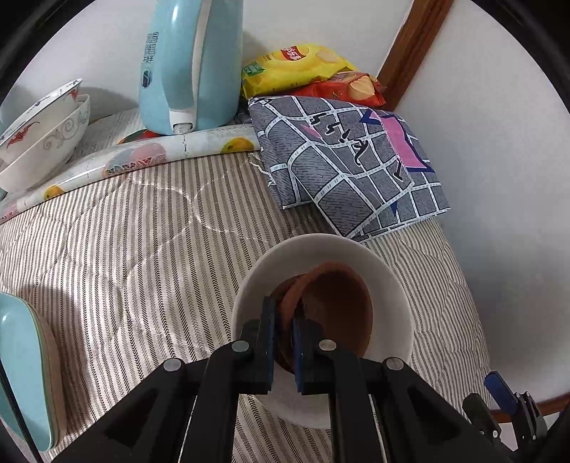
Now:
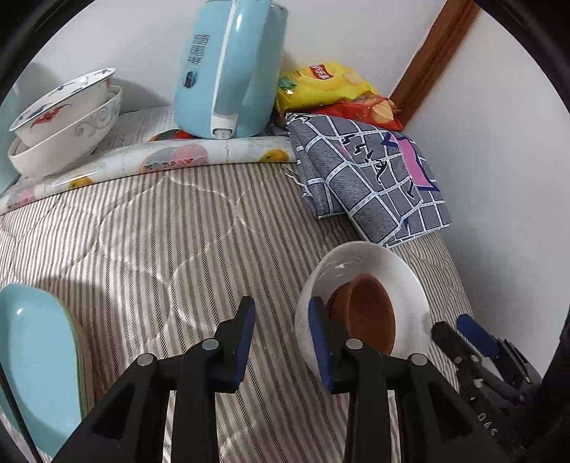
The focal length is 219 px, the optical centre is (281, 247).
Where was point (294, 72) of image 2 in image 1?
[264, 57]
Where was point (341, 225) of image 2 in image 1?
[312, 216]
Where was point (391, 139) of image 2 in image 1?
[372, 116]
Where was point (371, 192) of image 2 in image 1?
[339, 174]
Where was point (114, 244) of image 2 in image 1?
[78, 250]
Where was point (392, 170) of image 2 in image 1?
[374, 150]
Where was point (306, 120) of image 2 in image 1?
[267, 102]
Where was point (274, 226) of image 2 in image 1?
[231, 221]
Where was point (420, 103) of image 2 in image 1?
[410, 81]
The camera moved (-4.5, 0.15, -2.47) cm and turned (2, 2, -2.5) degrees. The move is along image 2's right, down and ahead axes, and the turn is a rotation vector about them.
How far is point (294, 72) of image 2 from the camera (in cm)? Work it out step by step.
In image 1: (264, 57)
Lens distortion: too large to triangulate
Depth by eye ~ 28.8 cm
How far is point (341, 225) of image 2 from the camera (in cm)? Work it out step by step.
In image 1: (312, 216)
Lens distortion: small
With the camera's turn undone = (312, 216) rotated by (-2, -2, 2.5) degrees = (305, 225)
Disparity in x = 305 - 341 = -36 px
Pixels from centre = 305 - 281 = 24 px
Depth = (focal length * move right - pixels from centre * move ahead) / disparity = (219 * (-4.5) - 24 * (-2.47)) / (-36) = (-985.5 - (-59.28)) / (-36) = -926.22 / (-36) = 25.7 cm
